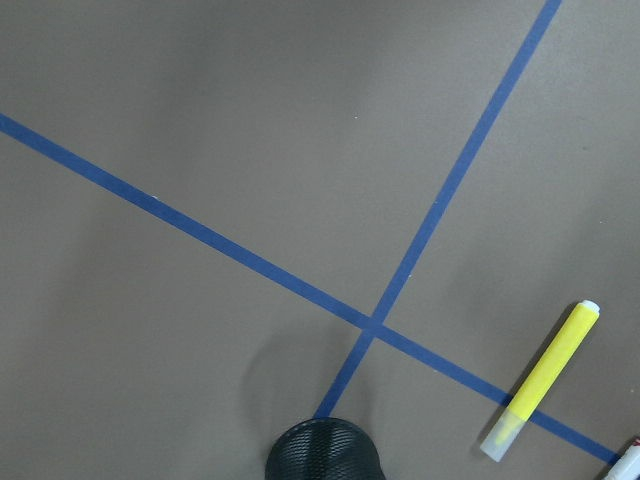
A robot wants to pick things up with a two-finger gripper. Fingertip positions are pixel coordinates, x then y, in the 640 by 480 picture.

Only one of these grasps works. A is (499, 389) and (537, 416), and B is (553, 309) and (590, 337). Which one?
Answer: A

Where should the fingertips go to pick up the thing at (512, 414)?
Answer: [[518, 363], [555, 388]]

